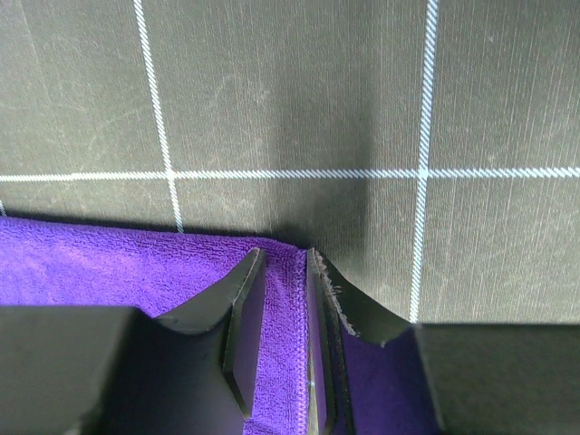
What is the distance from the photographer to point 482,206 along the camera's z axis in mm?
127

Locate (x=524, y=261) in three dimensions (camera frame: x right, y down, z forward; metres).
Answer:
(0.086, 0.016, 0.130)

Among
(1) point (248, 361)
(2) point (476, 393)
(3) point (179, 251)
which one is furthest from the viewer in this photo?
(3) point (179, 251)

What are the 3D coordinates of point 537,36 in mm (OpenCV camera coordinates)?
(74, -54, 105)

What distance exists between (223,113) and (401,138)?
6.8cm

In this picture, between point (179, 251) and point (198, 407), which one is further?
point (179, 251)

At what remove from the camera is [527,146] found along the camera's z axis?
116 millimetres

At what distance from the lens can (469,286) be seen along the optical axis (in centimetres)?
13.9

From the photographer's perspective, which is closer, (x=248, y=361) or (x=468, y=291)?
(x=248, y=361)

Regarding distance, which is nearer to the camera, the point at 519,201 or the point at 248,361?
the point at 248,361

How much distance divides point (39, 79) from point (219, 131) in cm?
8.8

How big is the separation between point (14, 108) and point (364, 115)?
0.529 ft

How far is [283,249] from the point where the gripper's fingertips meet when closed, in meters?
0.004

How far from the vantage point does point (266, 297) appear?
0.526ft

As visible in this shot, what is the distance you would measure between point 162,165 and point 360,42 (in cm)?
9.4

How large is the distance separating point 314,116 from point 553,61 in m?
0.07

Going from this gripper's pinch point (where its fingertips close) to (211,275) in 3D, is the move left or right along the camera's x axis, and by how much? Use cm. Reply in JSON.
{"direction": "left", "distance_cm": 3.4}

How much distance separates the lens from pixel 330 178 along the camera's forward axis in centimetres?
13.8

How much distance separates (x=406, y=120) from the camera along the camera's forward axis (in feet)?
0.40

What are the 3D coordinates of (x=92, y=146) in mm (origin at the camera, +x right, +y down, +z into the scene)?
(-91, -32, 161)

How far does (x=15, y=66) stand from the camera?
156 millimetres

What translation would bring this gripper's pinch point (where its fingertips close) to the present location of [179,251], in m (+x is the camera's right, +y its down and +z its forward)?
(-0.049, -0.002, 0.014)

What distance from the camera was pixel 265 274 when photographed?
0.14 metres

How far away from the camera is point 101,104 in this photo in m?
0.15

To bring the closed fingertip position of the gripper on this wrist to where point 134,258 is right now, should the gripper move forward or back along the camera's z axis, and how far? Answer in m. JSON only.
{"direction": "forward", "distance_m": 0.021}

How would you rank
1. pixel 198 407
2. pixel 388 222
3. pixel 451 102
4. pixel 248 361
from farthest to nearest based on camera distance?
pixel 388 222
pixel 451 102
pixel 248 361
pixel 198 407

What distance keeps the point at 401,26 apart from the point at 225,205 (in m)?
0.09
